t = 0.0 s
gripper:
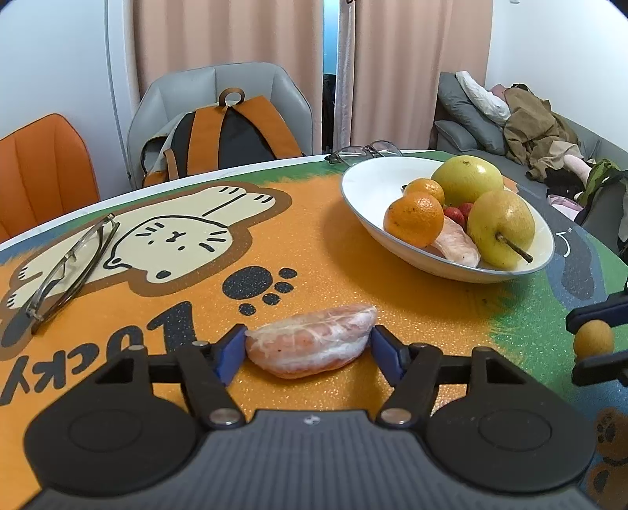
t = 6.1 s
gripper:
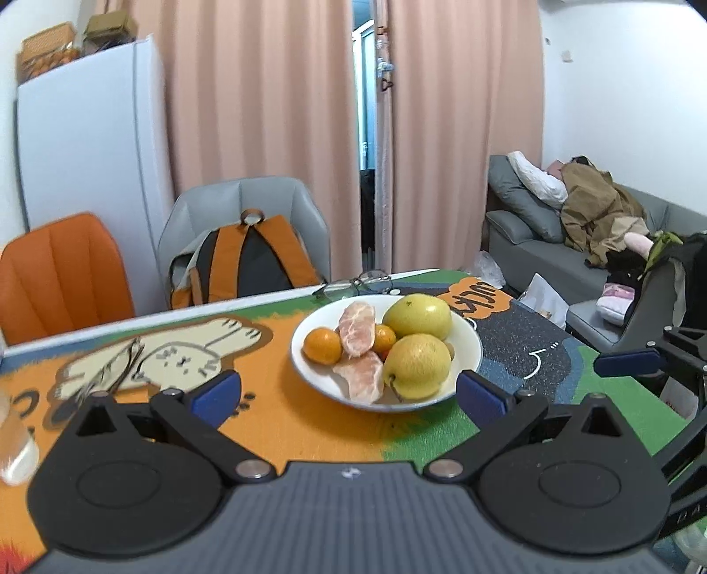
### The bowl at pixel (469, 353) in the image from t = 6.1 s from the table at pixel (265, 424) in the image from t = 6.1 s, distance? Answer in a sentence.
The direct distance between the bowl at pixel (469, 353) in the image from t = 6.1 s and the table at pixel (265, 424) in the image from t = 6.1 s works out to 21.7 centimeters.

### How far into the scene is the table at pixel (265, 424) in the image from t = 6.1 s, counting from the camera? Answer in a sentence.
The distance from the camera to the table at pixel (265, 424) in the image from t = 6.1 s is 28.6 centimeters.

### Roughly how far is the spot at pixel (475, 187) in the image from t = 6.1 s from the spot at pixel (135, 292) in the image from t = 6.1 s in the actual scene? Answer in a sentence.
The distance from the spot at pixel (475, 187) in the image from t = 6.1 s to the spot at pixel (135, 292) in the image from t = 6.1 s is 189.3 centimeters.

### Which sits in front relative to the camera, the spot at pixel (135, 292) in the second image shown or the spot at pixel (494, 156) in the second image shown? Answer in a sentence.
Looking at the spot at pixel (135, 292) in the second image shown and the spot at pixel (494, 156) in the second image shown, what sits nearer the lens is the spot at pixel (135, 292) in the second image shown.

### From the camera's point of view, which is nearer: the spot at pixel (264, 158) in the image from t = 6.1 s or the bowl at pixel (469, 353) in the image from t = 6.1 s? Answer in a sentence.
Of the spot at pixel (264, 158) in the image from t = 6.1 s and the bowl at pixel (469, 353) in the image from t = 6.1 s, the shallower in depth is the bowl at pixel (469, 353) in the image from t = 6.1 s.

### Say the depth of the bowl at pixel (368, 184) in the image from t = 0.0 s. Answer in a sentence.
The estimated depth of the bowl at pixel (368, 184) in the image from t = 0.0 s from the camera is 27.1 centimeters.

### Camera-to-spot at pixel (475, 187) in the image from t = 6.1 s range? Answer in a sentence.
The spot at pixel (475, 187) in the image from t = 6.1 s sits 187.7 centimeters from the camera.

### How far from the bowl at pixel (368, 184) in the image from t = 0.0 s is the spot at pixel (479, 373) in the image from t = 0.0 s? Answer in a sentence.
The direct distance between the spot at pixel (479, 373) in the image from t = 0.0 s and the bowl at pixel (368, 184) in the image from t = 0.0 s works out to 22.6 centimeters.

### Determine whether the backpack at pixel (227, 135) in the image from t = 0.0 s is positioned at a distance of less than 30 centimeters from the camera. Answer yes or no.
no

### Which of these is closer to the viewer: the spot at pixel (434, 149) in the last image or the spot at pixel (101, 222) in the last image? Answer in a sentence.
Out of the spot at pixel (434, 149) in the last image and the spot at pixel (101, 222) in the last image, closest to the camera is the spot at pixel (101, 222) in the last image.

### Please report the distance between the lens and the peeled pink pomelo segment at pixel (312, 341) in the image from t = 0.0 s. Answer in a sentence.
The camera is separated from the peeled pink pomelo segment at pixel (312, 341) in the image from t = 0.0 s by 13.8 centimeters.

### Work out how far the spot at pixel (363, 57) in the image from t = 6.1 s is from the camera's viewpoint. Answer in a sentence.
In camera coordinates, the spot at pixel (363, 57) in the image from t = 6.1 s has a depth of 139.0 centimeters.

